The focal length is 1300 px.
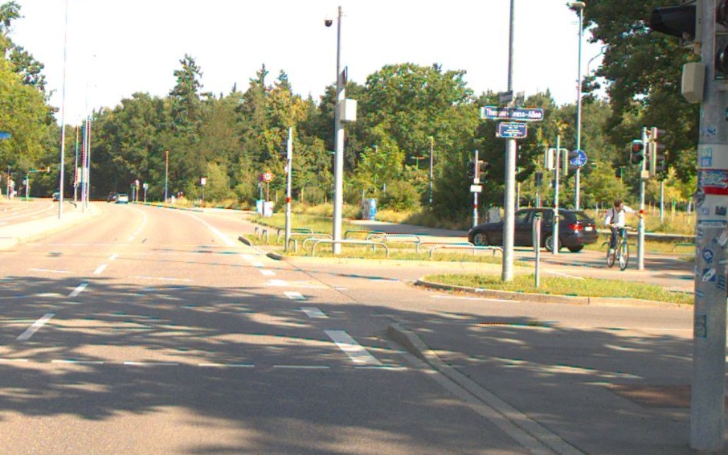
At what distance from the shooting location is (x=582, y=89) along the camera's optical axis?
5815 cm

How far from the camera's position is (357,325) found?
15.9 m

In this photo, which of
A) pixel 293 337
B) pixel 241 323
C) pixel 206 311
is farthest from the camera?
pixel 206 311

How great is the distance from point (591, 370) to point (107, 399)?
14.9ft

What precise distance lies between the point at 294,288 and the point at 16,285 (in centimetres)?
466

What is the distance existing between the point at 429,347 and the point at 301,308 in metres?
5.10

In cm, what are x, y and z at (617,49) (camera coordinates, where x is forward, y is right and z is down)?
(5378, 1023, -690)

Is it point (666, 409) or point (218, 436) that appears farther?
point (666, 409)

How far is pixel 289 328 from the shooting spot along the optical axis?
15247 mm

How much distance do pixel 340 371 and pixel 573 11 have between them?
1837 inches

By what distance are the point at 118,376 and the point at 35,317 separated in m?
5.28

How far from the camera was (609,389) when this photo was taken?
35.0ft

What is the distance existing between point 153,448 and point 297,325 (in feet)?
26.1

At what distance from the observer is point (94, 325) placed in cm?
1487

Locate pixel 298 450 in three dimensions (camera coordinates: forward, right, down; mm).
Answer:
(7927, -402, 1294)

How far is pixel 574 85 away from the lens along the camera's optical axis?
57907mm

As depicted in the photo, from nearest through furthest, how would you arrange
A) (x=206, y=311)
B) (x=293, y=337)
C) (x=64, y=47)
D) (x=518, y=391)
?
(x=518, y=391) → (x=293, y=337) → (x=206, y=311) → (x=64, y=47)

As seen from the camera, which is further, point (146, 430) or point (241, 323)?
point (241, 323)

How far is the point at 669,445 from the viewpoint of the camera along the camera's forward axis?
829 centimetres

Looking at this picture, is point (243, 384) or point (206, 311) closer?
point (243, 384)

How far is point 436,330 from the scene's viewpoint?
14.5 meters

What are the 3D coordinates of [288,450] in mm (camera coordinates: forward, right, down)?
(7833, -460, 1280)

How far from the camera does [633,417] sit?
938 centimetres
